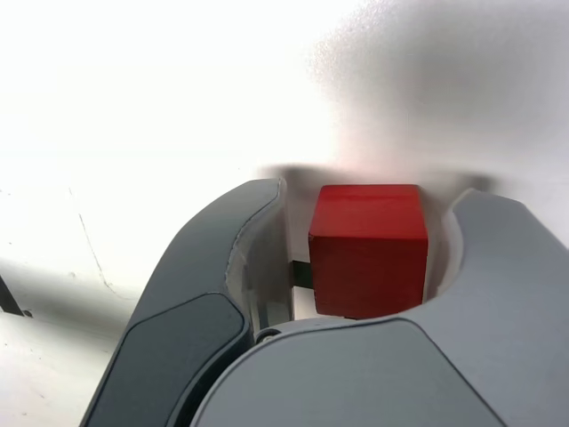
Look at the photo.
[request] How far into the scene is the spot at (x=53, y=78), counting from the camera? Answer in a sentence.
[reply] The spot at (x=53, y=78) sits about 0.156 m away.
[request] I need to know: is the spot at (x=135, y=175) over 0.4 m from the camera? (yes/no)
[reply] No.
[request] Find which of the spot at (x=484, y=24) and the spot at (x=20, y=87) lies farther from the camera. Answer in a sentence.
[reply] The farther one is the spot at (x=20, y=87).
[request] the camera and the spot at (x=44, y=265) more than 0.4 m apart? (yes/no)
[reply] No.
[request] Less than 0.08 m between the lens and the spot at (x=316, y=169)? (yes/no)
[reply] No.
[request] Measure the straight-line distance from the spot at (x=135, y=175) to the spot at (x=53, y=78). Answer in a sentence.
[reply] The distance is about 0.055 m.
